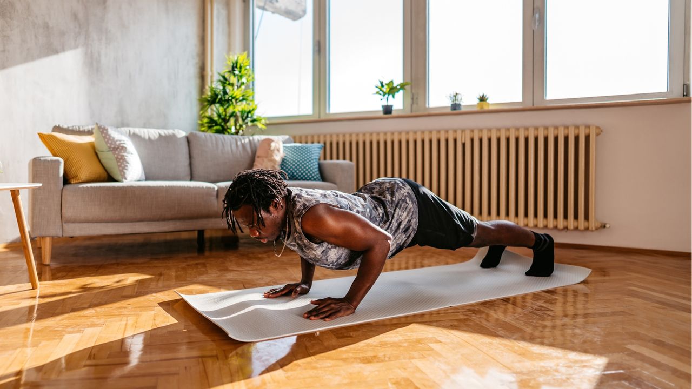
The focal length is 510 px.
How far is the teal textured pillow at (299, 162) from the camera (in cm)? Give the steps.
Endpoints: (280, 162), (319, 162)
True size ≈ 28.9 cm
Size in pixels = 319 − 280 = 39 px
Depth = focal length × true size ÷ size in pixels = 510 × 28.9 ÷ 39 = 377.9 cm
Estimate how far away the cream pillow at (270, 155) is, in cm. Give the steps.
Endpoints: (268, 137), (268, 169)
True size ≈ 24.4 cm
Size in pixels = 169 − 137 = 32 px
Depth = focal length × true size ÷ size in pixels = 510 × 24.4 ÷ 32 = 388.9 cm
